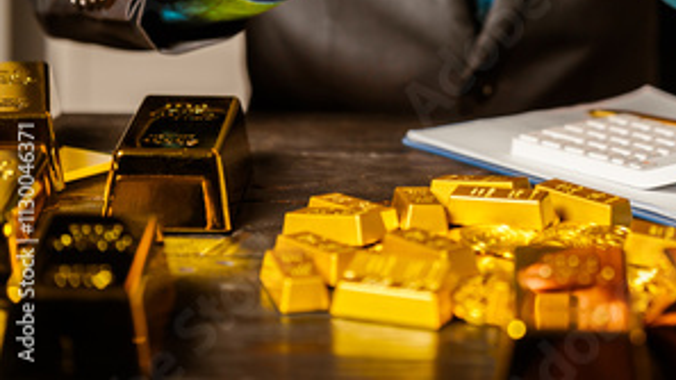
Q: How far away does the white paper document at <663, 201> sit from the point where this was shot? Round it. Say it as you would aloud.
A: One hundred thirty centimetres.
Q: Distance of the gold ingot at <183, 164> from the lens? Round it. Say it as you would aloud.
A: One hundred twenty-five centimetres.
Q: The surface at <201, 246> — depth? Round it. Say it as you would aloud.
A: One hundred twenty-three centimetres.
Q: For this image, is the camera closer to the surface at <433, 1> or not, when compared with the white calculator? Yes or no?
A: No.
